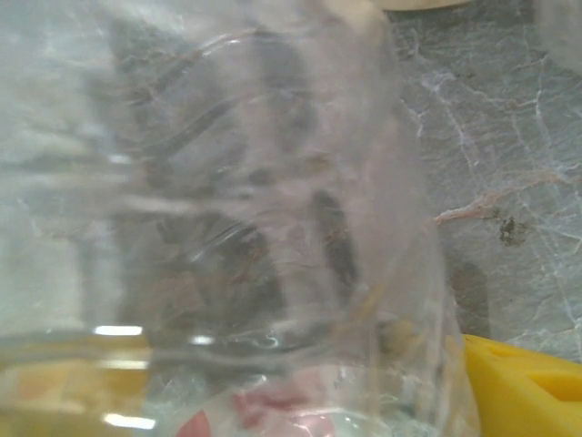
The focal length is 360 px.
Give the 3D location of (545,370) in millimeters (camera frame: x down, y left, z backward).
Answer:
(31, -50, -71)

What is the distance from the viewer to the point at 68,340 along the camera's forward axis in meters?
0.093

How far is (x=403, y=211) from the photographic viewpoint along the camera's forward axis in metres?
0.085

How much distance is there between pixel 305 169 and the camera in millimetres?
83

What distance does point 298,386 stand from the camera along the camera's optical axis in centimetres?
8.7

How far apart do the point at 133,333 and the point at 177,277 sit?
19mm

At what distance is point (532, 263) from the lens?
0.291 feet

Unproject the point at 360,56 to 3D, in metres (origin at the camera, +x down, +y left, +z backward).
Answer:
(-0.036, -0.015, -0.081)

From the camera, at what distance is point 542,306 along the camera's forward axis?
90 millimetres

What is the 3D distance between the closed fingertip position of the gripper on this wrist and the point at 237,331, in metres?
0.016

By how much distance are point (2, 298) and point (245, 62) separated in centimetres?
8.6

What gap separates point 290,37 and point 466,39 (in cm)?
4.0

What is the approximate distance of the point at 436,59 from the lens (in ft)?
0.266

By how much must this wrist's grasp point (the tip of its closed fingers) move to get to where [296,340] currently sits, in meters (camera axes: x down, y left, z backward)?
(-0.004, 0.000, 0.004)

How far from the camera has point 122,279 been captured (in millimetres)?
90

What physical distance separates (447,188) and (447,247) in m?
0.015

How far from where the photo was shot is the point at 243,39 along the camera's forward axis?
0.265 feet

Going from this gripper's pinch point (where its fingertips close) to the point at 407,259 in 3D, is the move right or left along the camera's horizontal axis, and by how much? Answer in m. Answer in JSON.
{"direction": "right", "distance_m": 0.027}

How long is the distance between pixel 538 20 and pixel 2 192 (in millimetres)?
133

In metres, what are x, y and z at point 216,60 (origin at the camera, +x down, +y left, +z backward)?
(-0.036, 0.018, -0.081)
